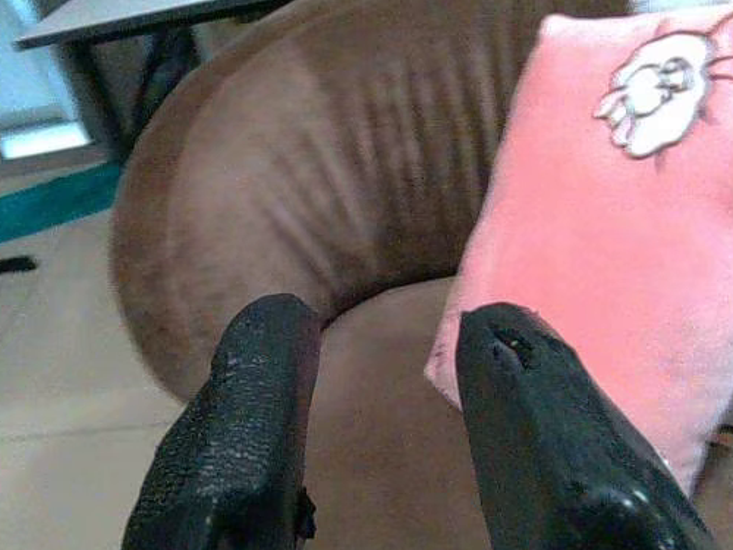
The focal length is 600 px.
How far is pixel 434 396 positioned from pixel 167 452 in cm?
57.3

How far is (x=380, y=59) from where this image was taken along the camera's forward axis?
2.208 ft

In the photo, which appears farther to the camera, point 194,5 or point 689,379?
point 194,5

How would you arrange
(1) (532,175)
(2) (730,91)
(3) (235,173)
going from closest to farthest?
(2) (730,91), (1) (532,175), (3) (235,173)

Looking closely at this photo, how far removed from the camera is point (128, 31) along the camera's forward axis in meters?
0.827

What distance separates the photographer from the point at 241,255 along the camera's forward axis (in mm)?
618

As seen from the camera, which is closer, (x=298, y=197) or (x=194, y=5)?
(x=298, y=197)

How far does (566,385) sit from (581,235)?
0.400m

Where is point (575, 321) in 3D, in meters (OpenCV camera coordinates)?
(0.152, 0.034, 0.445)

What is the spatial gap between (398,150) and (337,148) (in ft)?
0.228

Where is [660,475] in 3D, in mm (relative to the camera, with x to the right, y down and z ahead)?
(31, 21, 64)

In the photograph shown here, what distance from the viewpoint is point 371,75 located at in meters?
0.672

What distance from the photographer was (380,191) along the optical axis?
699mm

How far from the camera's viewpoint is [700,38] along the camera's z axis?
40.3 cm

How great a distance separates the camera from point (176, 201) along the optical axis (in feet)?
1.924

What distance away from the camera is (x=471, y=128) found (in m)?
0.685

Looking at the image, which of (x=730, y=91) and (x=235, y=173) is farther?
(x=235, y=173)

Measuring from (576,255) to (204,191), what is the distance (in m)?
0.360

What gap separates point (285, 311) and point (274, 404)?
0.023 m

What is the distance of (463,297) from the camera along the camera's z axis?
540 millimetres

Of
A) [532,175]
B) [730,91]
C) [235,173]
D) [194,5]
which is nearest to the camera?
[730,91]

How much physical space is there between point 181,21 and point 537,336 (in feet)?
2.872

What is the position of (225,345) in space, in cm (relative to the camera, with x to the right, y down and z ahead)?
(-1.9, 0.9, 7.9)
